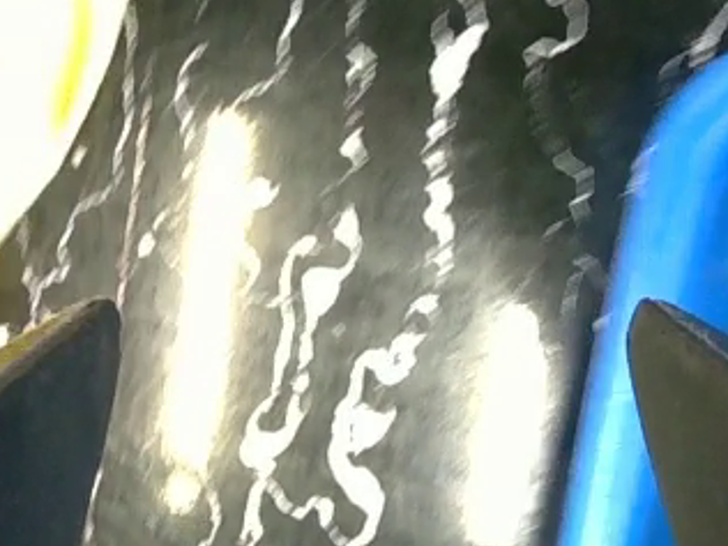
Query: How far is the spot at (x=570, y=146) from me, looking through this camera?
Result: 34.8 cm.
Query: Tell me the distance from the viewpoint to the spot at (x=346, y=445).
Result: 39.4 cm.
Query: camera to the spot at (x=33, y=95) distance pls
Result: 37.7 cm.
Query: distance from camera to the spot at (x=5, y=51)?
Result: 37.2 cm.
Query: please estimate depth for the spot at (x=650, y=100)
Result: 33.9 cm.
Query: For this image, determine the depth of the spot at (x=402, y=425).
Result: 38.6 cm.
